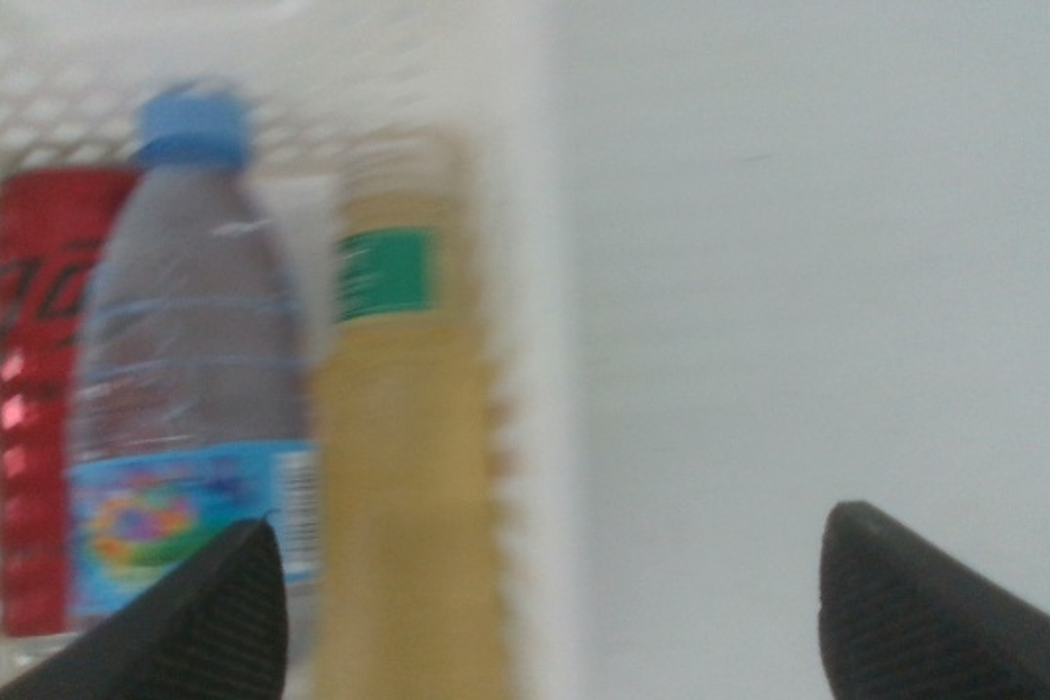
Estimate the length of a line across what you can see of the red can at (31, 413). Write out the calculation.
Physical size ~ 13.9 cm
Edges: (2, 592), (71, 168)
Size in the image = sqrt((71 - 2)**2 + (592 - 168)**2) = 430 px
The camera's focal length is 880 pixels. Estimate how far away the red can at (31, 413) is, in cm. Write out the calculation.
Depth = focal length * physical size / size in the image = 880 * 13.9 / 430 = 28.4 cm
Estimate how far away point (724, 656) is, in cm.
33.0
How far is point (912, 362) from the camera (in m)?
0.35
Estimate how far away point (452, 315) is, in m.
0.27
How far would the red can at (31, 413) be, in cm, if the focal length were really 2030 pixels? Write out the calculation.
Depth = focal length * physical size / size in the image = 2030 * 13.9 / 430 = 65.6 cm
